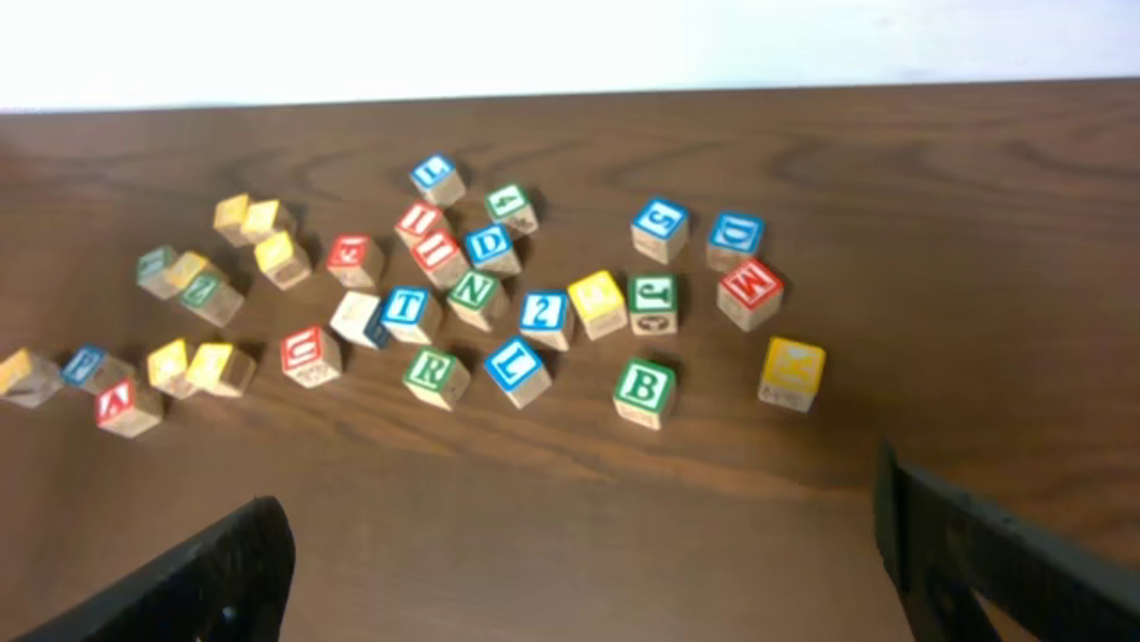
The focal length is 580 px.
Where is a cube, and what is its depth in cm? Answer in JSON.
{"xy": [517, 368], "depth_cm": 37.6}
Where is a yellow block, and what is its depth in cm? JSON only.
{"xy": [595, 293], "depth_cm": 39.2}
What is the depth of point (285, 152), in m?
0.587
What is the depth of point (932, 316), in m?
0.370
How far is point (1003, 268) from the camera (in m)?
0.378
